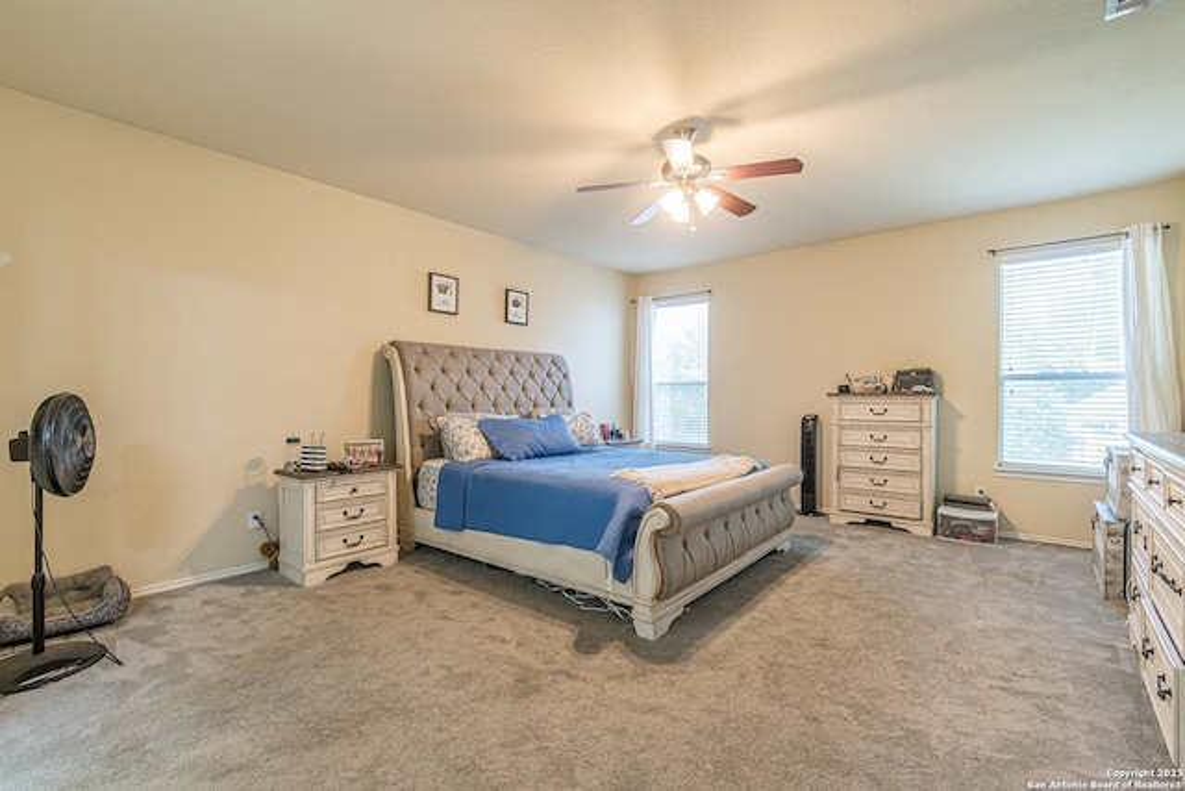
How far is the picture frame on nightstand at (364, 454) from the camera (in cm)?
373.0
